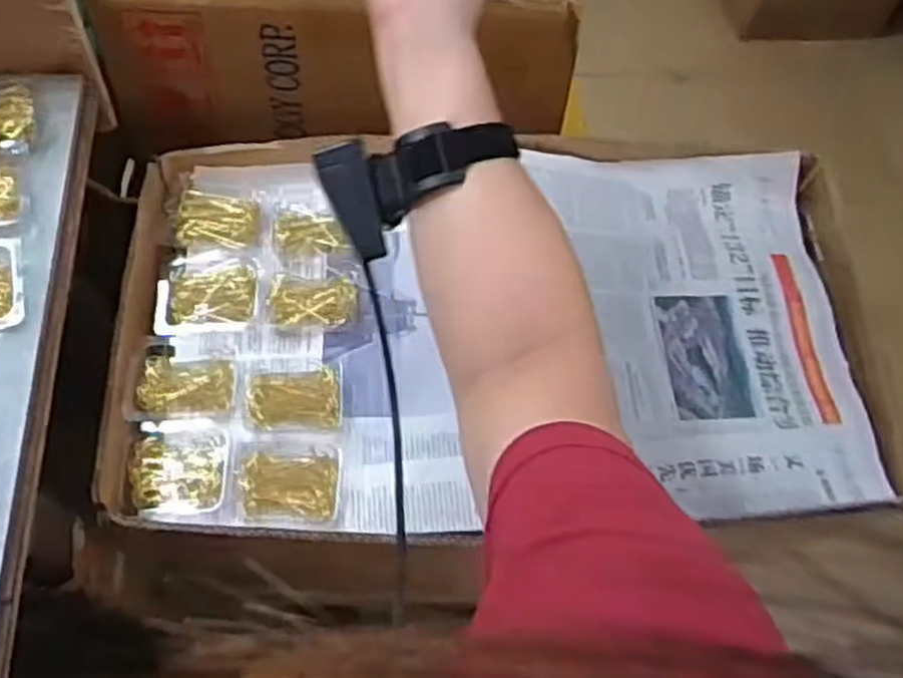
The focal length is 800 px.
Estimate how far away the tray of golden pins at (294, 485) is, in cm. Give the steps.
Endpoints: (238, 484), (338, 484)
Actual span ≈ 7.5 cm
Apparent span = 338 - 238 = 100 px
Distance from the camera = focal length * actual span / apparent span = 800 * 7.5 / 100 = 60.0 cm
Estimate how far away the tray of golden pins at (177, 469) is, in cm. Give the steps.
Endpoints: (127, 474), (225, 474)
Actual span ≈ 7.4 cm
Apparent span = 225 - 127 = 98 px
Distance from the camera = focal length * actual span / apparent span = 800 * 7.4 / 98 = 60.4 cm
